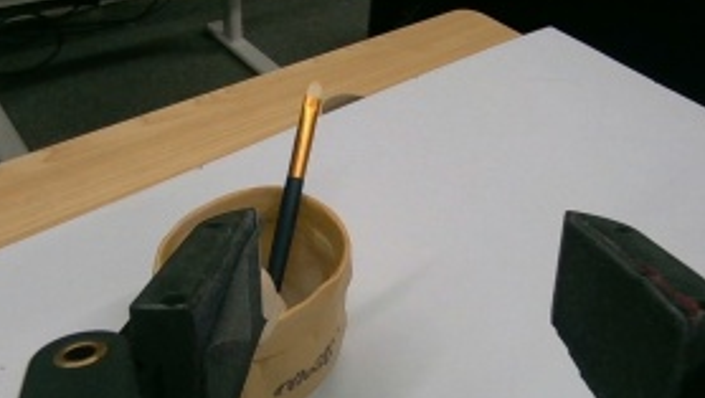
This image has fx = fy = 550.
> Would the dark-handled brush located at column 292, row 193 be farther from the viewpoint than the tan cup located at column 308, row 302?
yes
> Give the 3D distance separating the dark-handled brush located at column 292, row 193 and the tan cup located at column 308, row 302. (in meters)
0.051
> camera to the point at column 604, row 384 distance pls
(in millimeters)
85
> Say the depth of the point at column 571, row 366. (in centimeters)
27.8
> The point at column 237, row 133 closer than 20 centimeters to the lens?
no
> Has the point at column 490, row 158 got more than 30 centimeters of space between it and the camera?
yes
